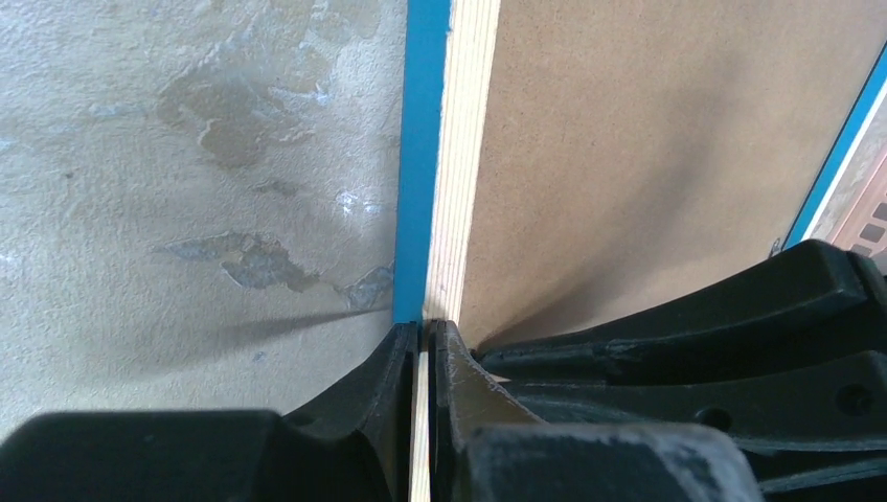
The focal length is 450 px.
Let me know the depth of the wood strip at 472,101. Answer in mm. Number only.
133
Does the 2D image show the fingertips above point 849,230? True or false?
false
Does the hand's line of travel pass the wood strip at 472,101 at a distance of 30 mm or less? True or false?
false
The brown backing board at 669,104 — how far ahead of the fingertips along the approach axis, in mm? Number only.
89
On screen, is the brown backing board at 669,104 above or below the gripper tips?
above
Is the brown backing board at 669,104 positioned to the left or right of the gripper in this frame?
right
